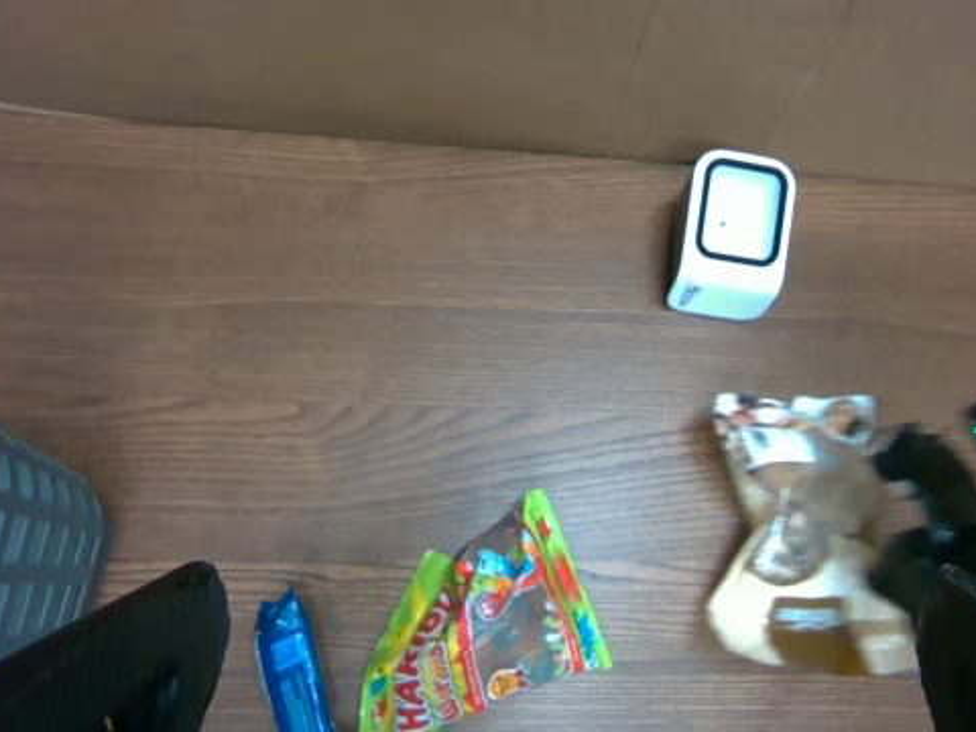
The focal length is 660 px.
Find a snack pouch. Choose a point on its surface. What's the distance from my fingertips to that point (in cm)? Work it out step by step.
Where the fingertips would meet: at (561, 601), depth ≈ 9.5 cm
Snack pouch: at (493, 629), depth ≈ 44.4 cm
Forward = object depth - fingertip depth = 44.4 - 9.5 = 34.9 cm
Right of the fingertips ≈ -5.0 cm
Down from the fingertips ≈ 14.2 cm
Straight-line distance = √(forward² + right² + down²) = √(34.9² + (-5.0)² + 14.2²) = 38.0 cm
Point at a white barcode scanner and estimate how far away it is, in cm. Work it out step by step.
Position in the image: (741, 190)
Edge pixels: (719, 315), (744, 153)
Size in pixels = √((744 - 719)² + (315 - 153)²) = 164 px
Real size ≈ 13.8 cm
Distance from the camera = focal length · real size / size in pixels = 660 · 13.8 / 164 = 55.5 cm
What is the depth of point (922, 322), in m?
0.63
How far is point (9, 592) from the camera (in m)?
0.35
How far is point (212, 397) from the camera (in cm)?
51.6
